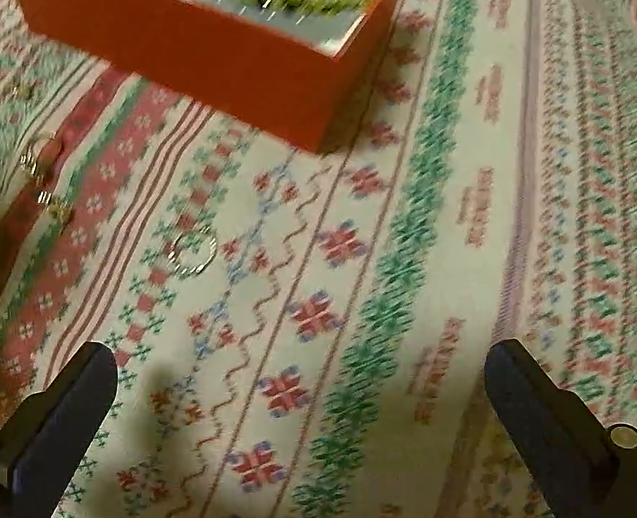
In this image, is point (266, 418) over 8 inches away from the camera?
nope
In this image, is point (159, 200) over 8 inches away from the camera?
nope
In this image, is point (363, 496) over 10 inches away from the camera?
nope
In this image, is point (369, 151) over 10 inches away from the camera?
nope
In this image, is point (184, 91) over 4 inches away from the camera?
yep
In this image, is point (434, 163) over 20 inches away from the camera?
nope
